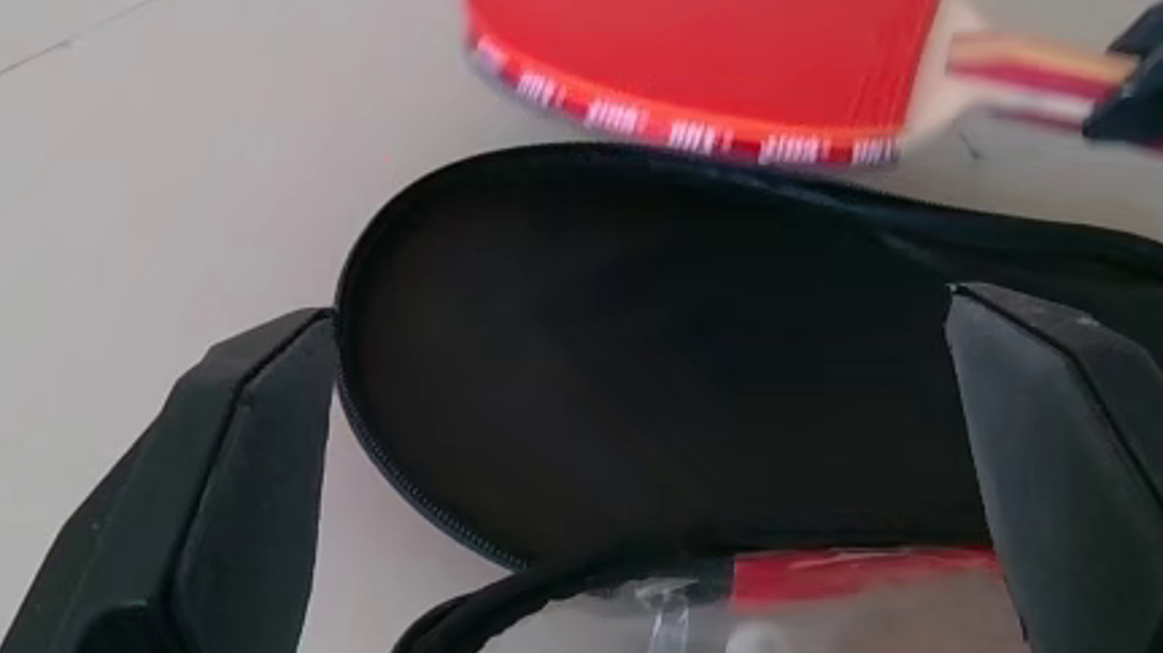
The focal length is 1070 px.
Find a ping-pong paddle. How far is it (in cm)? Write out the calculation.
Position in the image: (721, 36)
Opposite edges: (468, 0), (1106, 92)
Span in the image = sqrt((1106 - 468)^2 + (92 - 0)^2) = 645 px
Physical span ≈ 20.6 cm
Distance from the camera = focal length * physical span / span in the image = 1070 * 20.6 / 645 = 34.2 cm
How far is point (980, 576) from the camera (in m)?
0.262
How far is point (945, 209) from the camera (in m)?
0.345
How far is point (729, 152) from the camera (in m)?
0.320
